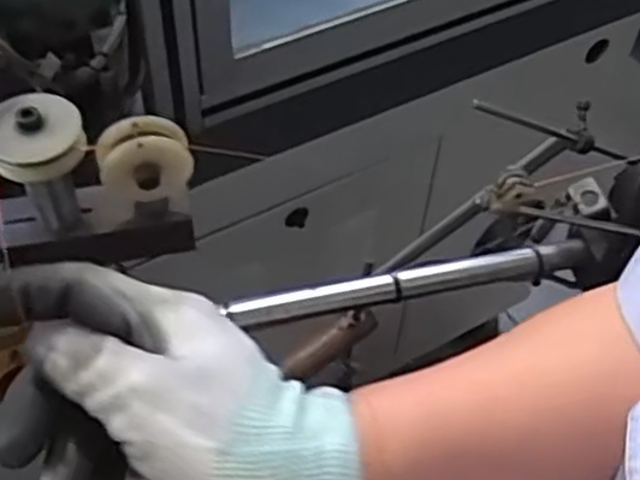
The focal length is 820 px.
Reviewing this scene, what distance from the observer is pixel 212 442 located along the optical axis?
0.289 m

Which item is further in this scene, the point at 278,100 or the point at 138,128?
the point at 278,100

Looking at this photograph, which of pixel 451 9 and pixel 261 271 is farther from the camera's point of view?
pixel 261 271

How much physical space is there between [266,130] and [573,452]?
507mm

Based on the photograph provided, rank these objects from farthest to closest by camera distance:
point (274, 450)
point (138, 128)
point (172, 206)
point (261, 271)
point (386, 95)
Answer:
point (261, 271) → point (386, 95) → point (172, 206) → point (138, 128) → point (274, 450)

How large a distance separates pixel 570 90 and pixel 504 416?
3.769 feet

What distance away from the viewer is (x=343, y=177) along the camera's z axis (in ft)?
2.983

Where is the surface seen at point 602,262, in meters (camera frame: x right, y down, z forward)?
(0.192, 0.015, 0.556)

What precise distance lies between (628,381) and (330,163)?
0.566 m

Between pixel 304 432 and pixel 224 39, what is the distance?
45.2cm

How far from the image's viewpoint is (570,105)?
1.399 meters

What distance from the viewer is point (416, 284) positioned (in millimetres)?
548

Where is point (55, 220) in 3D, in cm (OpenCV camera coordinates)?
(-12.0, -0.9, 37.5)

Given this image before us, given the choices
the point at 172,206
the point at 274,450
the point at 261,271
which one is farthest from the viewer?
the point at 261,271

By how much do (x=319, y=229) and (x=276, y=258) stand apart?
60 mm

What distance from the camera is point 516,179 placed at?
16.81 inches

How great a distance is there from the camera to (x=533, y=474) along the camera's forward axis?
0.356 meters

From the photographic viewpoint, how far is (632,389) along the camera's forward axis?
1.146 feet

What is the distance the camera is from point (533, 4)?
0.877m

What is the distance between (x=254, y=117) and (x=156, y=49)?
0.509 ft

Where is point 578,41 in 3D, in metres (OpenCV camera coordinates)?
(0.317, -0.244, 0.982)

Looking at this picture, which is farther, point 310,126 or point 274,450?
point 310,126

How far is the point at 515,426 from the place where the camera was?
342 millimetres
